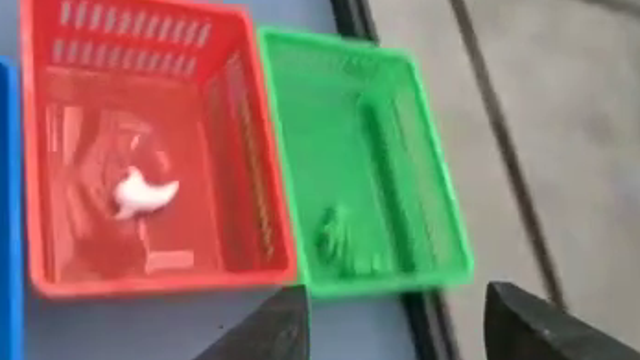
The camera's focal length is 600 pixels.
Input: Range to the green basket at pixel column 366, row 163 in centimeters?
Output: 40.4 cm
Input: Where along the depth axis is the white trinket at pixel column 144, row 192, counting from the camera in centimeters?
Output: 30.6 cm
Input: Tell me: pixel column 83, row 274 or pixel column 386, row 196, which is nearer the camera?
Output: pixel column 83, row 274
